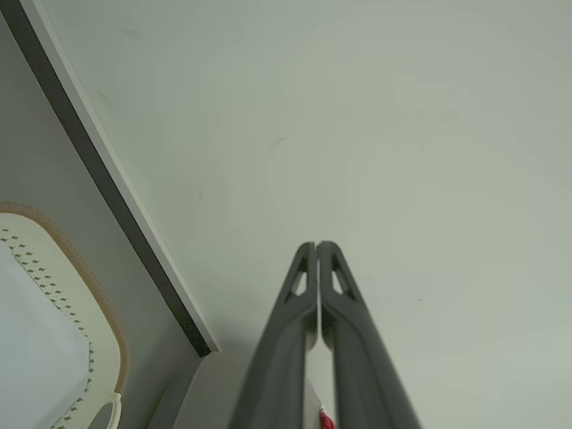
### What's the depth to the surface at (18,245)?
16.0 in

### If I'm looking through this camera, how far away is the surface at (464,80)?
18.7 in

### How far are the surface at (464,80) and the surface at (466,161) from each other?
5.2 in

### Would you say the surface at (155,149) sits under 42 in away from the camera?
yes

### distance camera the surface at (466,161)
21.1 in

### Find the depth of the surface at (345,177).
23.0 in

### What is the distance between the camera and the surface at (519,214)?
22.3 in

